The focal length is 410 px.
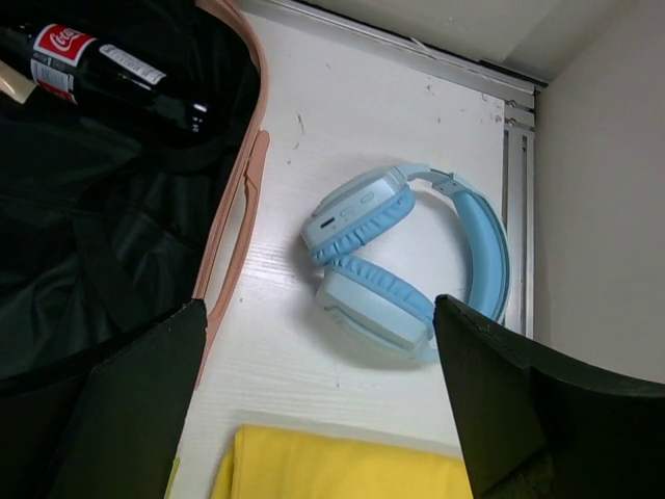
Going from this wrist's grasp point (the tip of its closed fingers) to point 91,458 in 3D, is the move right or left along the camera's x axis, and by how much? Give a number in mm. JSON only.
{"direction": "left", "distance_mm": 42}

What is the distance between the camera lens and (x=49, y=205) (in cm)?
34.6

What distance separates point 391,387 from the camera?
0.411 m

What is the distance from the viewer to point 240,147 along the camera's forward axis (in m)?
0.301

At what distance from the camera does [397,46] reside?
1.726 ft

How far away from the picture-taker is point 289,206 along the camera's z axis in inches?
16.75

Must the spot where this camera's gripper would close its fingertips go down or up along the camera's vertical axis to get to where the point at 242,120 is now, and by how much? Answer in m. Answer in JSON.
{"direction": "up", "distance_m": 0.128}

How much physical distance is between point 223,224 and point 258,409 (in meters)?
0.188

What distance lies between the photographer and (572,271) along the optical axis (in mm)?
474

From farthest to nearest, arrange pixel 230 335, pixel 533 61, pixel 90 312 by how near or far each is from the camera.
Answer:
pixel 533 61, pixel 230 335, pixel 90 312

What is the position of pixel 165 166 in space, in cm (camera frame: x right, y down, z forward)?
(-14.6, -7.4, 35.5)

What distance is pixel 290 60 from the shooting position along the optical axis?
46.5cm

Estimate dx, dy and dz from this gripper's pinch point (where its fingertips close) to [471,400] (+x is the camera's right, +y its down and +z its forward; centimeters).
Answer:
(4.2, 2.1, -3.9)

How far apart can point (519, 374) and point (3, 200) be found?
413 mm

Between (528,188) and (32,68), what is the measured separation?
0.554m

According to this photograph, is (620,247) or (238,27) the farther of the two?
(620,247)

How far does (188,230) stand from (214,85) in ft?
0.473

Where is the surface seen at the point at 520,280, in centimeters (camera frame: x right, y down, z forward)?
(23.1, 3.4, 50.9)

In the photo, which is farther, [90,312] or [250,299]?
[250,299]

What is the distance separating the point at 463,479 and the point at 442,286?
0.191 m

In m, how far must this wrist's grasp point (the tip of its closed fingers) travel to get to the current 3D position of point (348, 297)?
0.186

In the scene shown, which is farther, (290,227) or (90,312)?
(290,227)

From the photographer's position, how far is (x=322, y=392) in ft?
1.285

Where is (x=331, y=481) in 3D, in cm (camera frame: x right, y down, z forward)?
(-0.2, 19.4, 34.6)

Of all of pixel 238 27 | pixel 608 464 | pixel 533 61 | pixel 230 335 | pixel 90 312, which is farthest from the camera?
pixel 533 61

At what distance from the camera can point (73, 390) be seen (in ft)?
0.243

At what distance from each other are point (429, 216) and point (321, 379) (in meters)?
0.217
